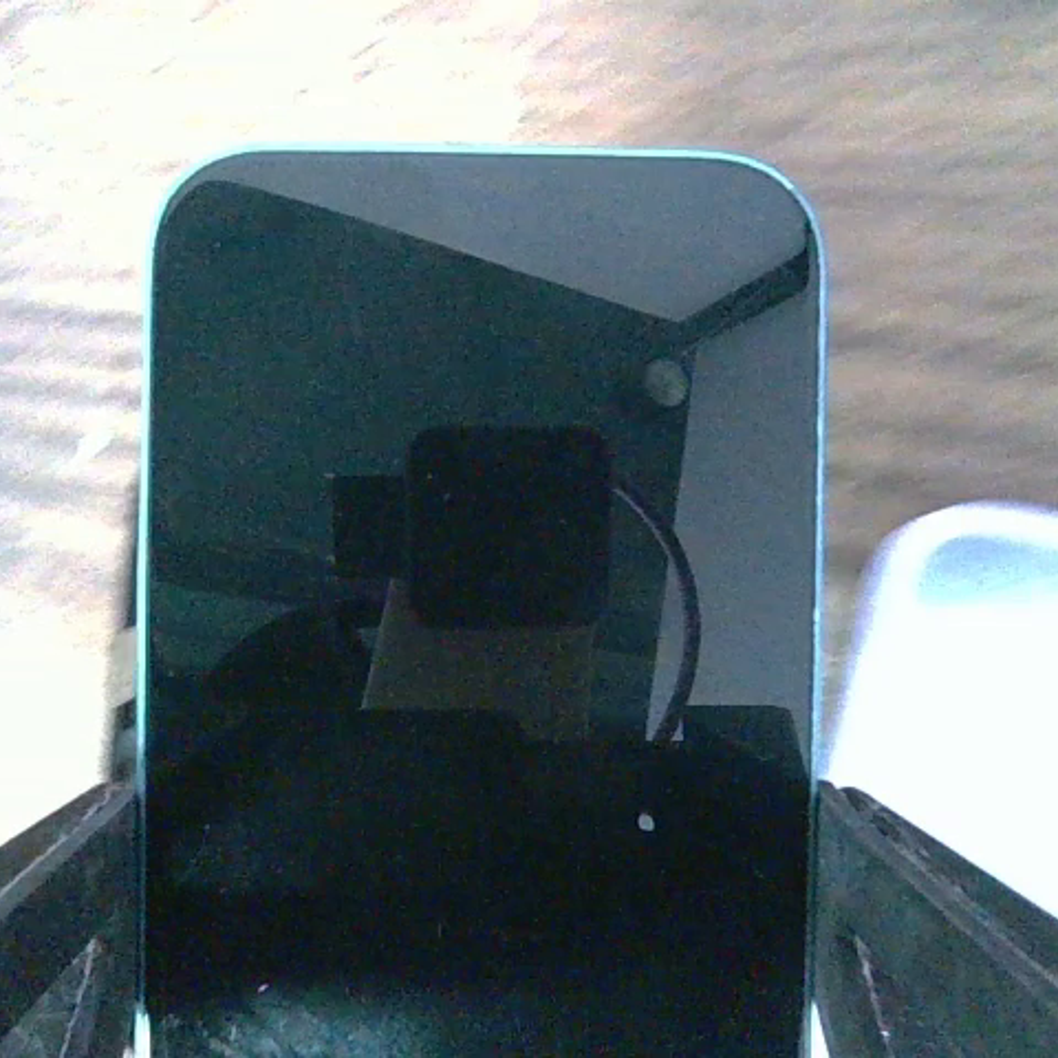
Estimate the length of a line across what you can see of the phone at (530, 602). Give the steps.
Actual span ≈ 6.8 cm
Opposite edges: (139, 602), (814, 602)
Span in the image = 814 - 139 = 675 px
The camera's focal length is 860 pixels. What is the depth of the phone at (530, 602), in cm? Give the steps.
Distance = focal length · actual span / span in the image = 860 · 6.8 / 675 = 8.7 cm
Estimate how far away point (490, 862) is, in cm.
8.6
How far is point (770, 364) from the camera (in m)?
0.087
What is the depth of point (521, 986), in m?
0.087
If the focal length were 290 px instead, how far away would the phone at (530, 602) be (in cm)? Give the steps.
Distance = focal length · actual span / span in the image = 290 · 6.8 / 675 = 2.9 cm
